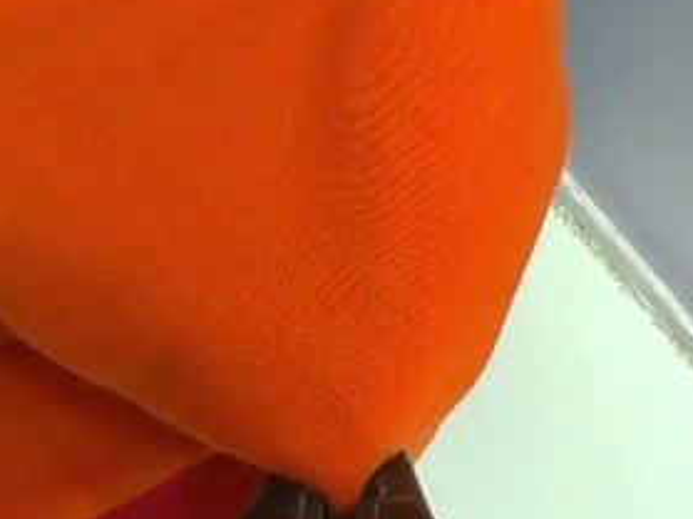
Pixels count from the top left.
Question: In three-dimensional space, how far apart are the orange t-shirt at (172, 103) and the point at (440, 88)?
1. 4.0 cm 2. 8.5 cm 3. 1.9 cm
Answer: 1.

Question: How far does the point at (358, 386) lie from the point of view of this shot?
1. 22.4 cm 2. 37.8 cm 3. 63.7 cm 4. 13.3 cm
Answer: 4.

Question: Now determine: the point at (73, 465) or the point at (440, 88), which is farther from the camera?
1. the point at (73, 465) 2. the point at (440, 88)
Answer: 1.

